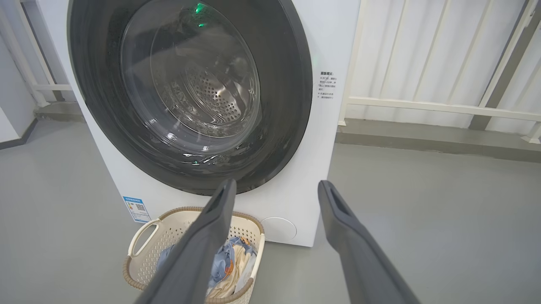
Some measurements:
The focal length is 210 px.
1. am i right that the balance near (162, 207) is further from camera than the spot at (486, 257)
no balance in this image
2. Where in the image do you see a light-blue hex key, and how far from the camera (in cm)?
can't see any light-blue hex key
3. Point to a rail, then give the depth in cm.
(422, 105), 108.4 centimetres
